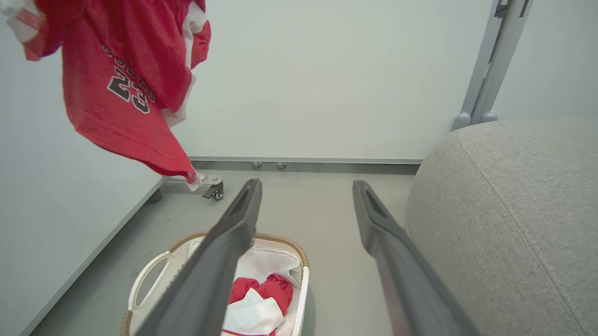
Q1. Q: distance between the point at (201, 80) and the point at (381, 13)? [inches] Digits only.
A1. 20.4

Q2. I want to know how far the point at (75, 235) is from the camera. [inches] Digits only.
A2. 20.3

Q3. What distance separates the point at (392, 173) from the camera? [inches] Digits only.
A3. 31.2

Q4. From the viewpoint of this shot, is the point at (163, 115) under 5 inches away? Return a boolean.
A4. false

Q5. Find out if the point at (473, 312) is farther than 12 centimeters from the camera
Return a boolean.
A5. true

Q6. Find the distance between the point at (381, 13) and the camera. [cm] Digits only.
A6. 50.9

